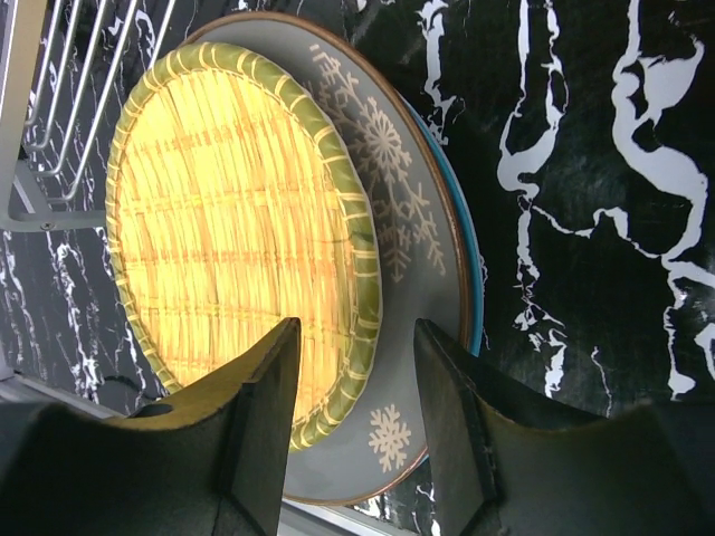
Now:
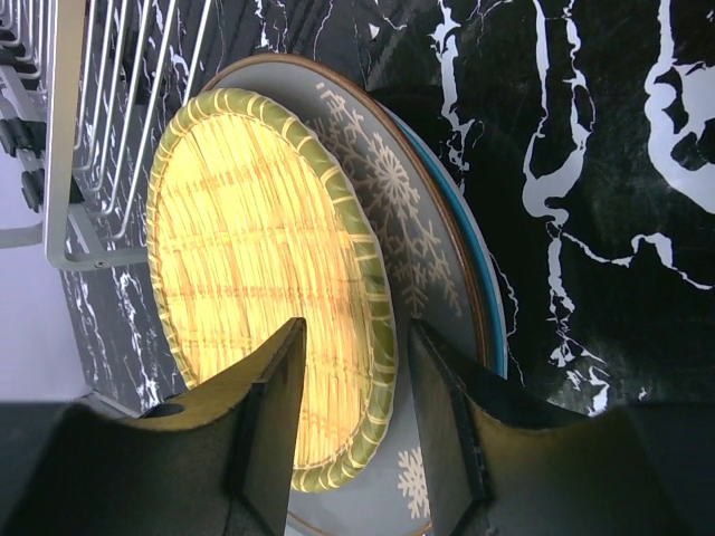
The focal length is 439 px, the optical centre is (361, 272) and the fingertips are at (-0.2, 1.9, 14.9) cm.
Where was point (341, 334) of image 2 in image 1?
[321, 295]
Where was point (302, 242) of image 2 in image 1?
[283, 205]
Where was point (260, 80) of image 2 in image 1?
[249, 38]
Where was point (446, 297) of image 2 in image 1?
[430, 257]
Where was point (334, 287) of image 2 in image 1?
[316, 249]
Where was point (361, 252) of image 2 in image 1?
[352, 211]
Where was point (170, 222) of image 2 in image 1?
[134, 183]
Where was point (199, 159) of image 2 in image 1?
[173, 116]
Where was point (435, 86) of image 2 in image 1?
[419, 62]
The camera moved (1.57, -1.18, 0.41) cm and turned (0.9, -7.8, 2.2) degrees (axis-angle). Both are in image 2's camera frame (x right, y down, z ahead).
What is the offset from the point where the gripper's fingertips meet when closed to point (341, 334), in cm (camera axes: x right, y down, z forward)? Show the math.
In image 1: (321, 295)
Lens distortion: small
Corrected for the turn = (321, 295) rotated by (-0.9, 7.8, -2.2) degrees = (382, 302)
Disparity in x = 382 − 341 = 41 px
Pixels from centre = 382 − 361 = 21 px
Depth = (focal length × move right − pixels from centre × move ahead) ÷ disparity = (439 × 1.57 − 21 × 0.41) ÷ 41 = (689.23 − 8.61) ÷ 41 = 680.62 ÷ 41 = 16.6 cm
Right of the camera = (x − centre x) × depth ÷ focal length = (341 − 361) × 16.6 ÷ 439 = -0.8 cm
Down from the camera = (y − centre y) × depth ÷ focal length = (334 − 272) × 16.6 ÷ 439 = 2.3 cm
From the fingertips = (right, down, depth) − fingertips = (-0.8, 2.3, 16.6) − (-0.2, 1.9, 14.9) = (-0.6, 0.4, 1.7) cm
Would closing now pinch that exact spot? maybe
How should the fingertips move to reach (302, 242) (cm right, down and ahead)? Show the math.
In image 1: (283, 205)
Lens distortion: small
Corrected for the turn = (283, 205) rotated by (-0.9, 7.8, -2.2) degrees = (341, 215)
Disparity in x = 341 − 302 = 39 px
Pixels from centre = 341 − 361 = -20 px
Depth = (focal length × move right − pixels from centre × move ahead) ÷ disparity = (439 × 1.57 − (-20) × 0.41) ÷ 39 = (689.23 − (-8.2)) ÷ 39 = 697.43 ÷ 39 = 17.9 cm
Right of the camera = (x − centre x) × depth ÷ focal length = (302 − 361) × 17.9 ÷ 439 = -2.4 cm
Down from the camera = (y − centre y) × depth ÷ focal length = (242 − 272) × 17.9 ÷ 439 = -1.2 cm
From the fingertips = (right, down, depth) − fingertips = (-2.4, -1.2, 17.9) − (-0.2, 1.9, 14.9) = (-2.2, -3.1, 3.0) cm
Would closing now pinch that exact spot? no
